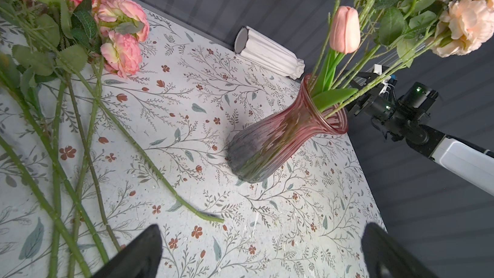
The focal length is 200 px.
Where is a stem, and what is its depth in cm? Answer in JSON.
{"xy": [68, 77], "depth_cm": 28.4}
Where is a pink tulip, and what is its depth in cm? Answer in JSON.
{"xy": [345, 31], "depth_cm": 21.9}
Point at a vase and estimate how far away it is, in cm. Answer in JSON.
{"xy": [266, 143], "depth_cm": 34.0}
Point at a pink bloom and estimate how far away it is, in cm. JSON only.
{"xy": [120, 50], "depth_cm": 32.1}
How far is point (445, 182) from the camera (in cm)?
63.0
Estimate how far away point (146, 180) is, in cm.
29.9
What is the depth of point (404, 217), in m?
0.69
